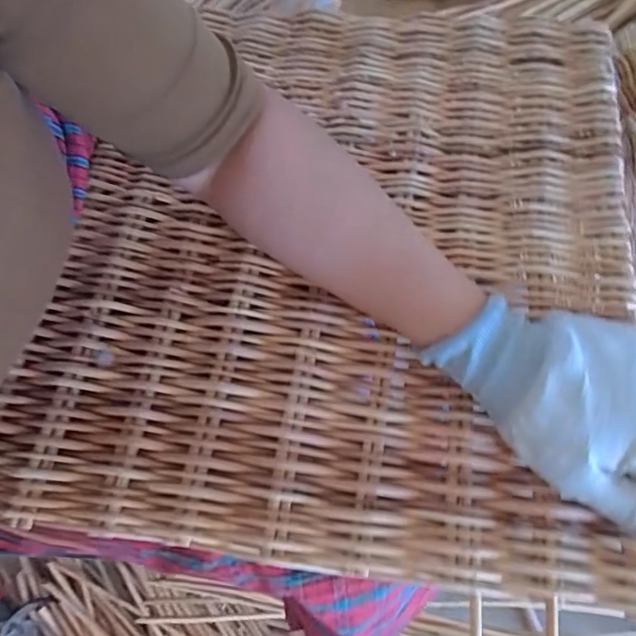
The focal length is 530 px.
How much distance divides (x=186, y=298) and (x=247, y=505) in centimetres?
14.3

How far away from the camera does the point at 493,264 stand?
0.357 meters

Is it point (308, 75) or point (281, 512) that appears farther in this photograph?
point (308, 75)

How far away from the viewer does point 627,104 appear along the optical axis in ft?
2.727

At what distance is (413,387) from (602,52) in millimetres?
336

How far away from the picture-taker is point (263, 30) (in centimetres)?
47.0

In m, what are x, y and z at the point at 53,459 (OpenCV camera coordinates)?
(-0.158, 0.084, 0.334)

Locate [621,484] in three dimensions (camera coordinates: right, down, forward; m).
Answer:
(0.157, 0.085, 0.263)

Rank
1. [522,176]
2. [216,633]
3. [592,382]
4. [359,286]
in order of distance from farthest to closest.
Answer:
[216,633] > [522,176] > [359,286] > [592,382]

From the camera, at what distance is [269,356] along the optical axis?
1.147 feet

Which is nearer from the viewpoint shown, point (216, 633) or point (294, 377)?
point (294, 377)

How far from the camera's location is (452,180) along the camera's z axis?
0.388 metres

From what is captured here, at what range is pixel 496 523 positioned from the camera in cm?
29.7

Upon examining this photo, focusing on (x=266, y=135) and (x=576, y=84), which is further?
(x=576, y=84)

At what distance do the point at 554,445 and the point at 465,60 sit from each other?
1.095 feet

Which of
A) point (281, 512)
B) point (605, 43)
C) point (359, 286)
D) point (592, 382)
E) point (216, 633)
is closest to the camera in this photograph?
point (592, 382)

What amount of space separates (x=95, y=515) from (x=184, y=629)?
507 millimetres

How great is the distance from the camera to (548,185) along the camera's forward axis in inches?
14.70

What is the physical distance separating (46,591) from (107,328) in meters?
0.524

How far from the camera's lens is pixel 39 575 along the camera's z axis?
715mm

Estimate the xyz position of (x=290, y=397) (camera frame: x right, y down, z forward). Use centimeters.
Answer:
(-1.6, 4.9, 33.4)

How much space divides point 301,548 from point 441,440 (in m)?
0.101

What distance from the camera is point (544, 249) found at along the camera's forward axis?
0.351m
